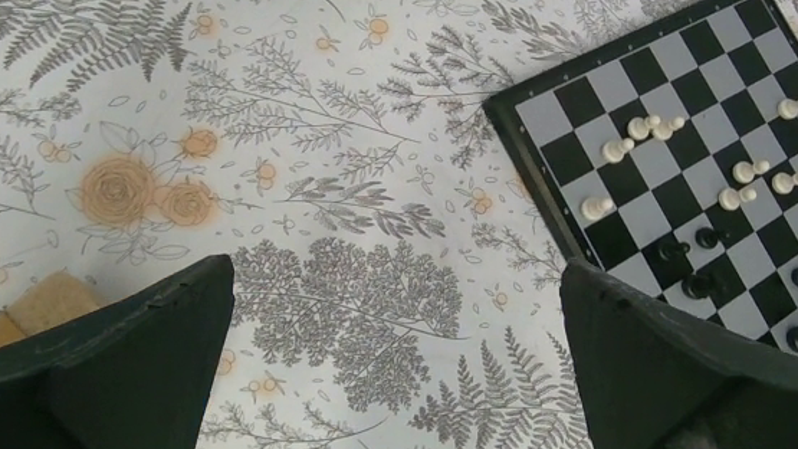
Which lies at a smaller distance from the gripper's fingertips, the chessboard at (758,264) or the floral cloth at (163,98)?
floral cloth
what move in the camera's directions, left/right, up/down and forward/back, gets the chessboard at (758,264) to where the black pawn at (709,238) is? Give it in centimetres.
4.1 to the left / 2.0 up / 0.9 back
